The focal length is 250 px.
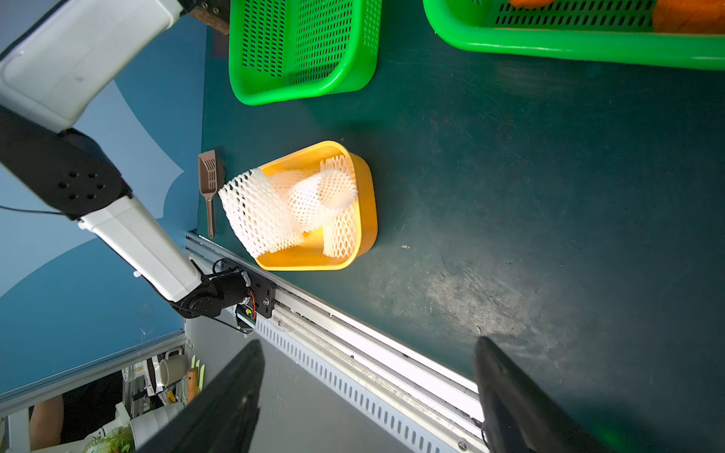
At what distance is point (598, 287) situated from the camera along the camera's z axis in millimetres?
244

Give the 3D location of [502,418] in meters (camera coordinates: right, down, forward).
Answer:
(0.042, 0.058, 0.076)

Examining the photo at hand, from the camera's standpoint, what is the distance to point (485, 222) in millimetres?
299

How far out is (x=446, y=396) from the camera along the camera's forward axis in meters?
0.326

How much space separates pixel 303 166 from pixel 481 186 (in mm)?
268

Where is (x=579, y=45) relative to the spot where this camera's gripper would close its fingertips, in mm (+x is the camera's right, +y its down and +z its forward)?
(146, -156, 76)

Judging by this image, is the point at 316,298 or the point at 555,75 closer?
the point at 555,75

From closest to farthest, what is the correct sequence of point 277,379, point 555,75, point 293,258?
point 555,75 → point 293,258 → point 277,379

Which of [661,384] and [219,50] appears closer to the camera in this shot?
[661,384]

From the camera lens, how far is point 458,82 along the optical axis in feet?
1.025

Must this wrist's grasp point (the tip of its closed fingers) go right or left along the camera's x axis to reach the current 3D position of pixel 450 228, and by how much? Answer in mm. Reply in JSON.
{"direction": "right", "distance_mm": 110}

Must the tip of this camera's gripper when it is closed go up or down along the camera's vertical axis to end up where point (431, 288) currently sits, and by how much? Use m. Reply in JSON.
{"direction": "down", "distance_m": 0.043}

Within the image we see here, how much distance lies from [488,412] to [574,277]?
24.1 cm

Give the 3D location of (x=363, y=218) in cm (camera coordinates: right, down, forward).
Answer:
(0.1, 0.7, 33.7)

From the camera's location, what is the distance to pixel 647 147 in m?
0.223

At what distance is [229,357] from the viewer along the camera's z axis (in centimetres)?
64.1

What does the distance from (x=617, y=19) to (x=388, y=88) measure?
238 millimetres

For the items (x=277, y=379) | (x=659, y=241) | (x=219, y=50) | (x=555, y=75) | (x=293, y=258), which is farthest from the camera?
(x=219, y=50)

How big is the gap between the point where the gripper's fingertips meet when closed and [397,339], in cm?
30.3

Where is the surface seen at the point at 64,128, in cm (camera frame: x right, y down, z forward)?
(-32.0, -8.2, 27.1)

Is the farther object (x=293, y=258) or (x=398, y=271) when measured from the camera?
(x=293, y=258)

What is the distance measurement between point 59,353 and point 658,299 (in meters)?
1.044

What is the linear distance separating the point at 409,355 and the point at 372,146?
28.6 centimetres

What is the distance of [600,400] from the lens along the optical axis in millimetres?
244

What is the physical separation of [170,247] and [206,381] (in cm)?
50.5

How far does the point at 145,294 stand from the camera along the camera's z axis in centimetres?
69.2

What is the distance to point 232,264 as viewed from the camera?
23.56 inches
